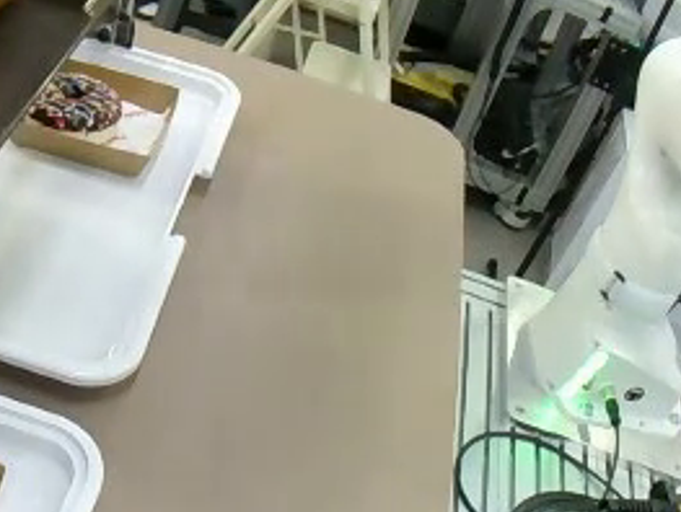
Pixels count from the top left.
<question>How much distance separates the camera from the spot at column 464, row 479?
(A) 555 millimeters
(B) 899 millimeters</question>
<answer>B</answer>
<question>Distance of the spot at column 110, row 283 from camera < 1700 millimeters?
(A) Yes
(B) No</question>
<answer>A</answer>
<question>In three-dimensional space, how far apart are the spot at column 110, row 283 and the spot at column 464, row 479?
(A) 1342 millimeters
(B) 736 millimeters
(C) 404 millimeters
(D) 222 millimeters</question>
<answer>C</answer>
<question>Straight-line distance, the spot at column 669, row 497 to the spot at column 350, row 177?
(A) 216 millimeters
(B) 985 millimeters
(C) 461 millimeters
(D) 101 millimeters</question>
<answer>C</answer>
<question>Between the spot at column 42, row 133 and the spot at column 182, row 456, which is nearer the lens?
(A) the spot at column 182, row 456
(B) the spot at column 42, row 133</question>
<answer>A</answer>
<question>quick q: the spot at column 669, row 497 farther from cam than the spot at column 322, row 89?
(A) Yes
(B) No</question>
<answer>B</answer>
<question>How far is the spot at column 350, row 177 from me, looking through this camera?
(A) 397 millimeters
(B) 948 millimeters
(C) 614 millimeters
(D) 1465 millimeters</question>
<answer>B</answer>
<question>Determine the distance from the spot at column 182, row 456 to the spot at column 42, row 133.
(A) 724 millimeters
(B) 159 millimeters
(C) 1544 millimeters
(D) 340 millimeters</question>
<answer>D</answer>
